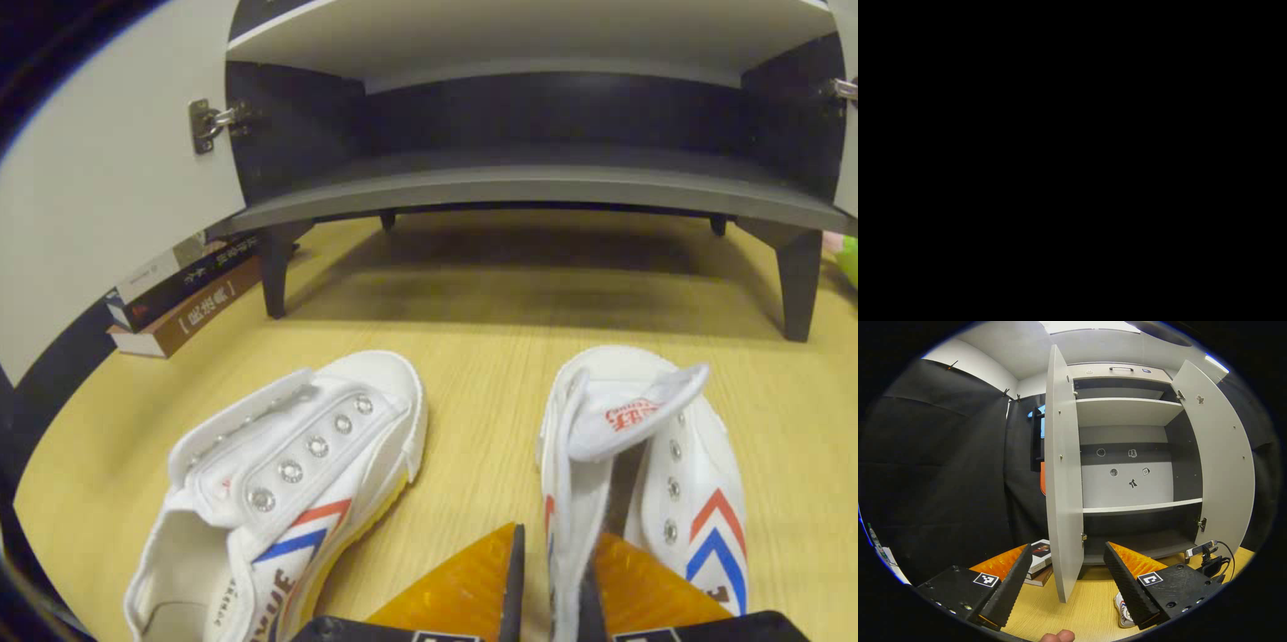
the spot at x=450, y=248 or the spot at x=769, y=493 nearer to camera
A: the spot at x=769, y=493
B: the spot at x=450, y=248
A

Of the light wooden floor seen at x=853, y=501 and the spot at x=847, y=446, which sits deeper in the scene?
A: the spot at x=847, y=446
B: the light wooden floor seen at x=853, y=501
A

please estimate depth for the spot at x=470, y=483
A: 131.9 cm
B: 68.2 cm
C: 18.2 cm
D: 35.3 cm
C

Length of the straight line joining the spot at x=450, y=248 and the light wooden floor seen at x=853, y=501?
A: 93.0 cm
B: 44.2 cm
B

